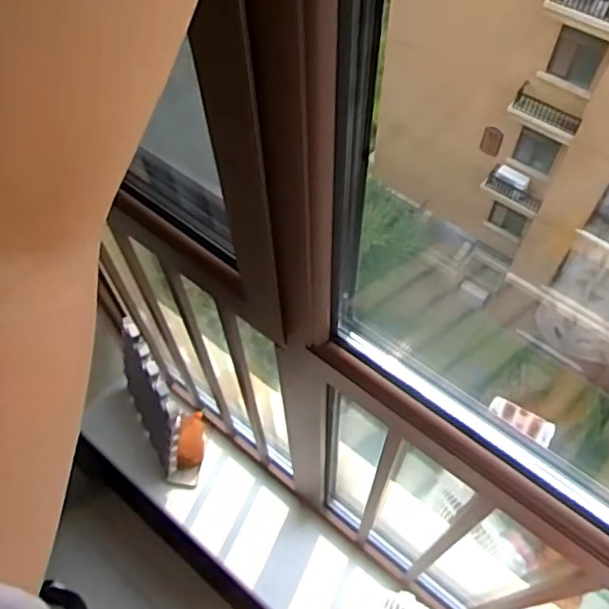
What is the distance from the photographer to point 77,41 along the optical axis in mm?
163

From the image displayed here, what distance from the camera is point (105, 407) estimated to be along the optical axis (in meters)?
1.535

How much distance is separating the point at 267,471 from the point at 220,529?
17.7 centimetres

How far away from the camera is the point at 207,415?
5.050 feet

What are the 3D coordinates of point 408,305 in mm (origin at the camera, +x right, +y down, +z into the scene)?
(418, 5, 2375)

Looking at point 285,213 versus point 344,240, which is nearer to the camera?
point 285,213

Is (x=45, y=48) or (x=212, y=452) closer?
(x=45, y=48)

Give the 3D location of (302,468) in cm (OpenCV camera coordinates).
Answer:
(-0.4, 34.2, 122.9)

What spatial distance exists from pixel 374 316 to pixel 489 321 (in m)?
0.444

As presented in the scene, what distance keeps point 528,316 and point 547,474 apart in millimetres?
1523

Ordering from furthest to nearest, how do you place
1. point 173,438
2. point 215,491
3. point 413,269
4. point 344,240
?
point 413,269, point 215,491, point 173,438, point 344,240

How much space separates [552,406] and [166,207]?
1.288m

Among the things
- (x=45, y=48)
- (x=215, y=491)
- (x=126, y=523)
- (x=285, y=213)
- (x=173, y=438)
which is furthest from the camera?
(x=126, y=523)

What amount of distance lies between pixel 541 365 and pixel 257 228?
1.395 m

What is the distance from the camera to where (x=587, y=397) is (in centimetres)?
155.7

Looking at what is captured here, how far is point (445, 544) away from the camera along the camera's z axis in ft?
2.928

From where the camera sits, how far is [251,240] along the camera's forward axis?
1.816 feet

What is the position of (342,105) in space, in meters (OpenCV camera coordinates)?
(0.026, -0.134, 0.397)

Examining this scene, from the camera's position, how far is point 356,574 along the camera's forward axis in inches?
54.85

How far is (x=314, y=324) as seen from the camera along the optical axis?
65.0 centimetres

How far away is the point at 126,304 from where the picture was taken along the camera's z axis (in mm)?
1274

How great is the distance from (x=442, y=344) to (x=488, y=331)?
15.8 centimetres

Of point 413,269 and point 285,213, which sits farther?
point 413,269
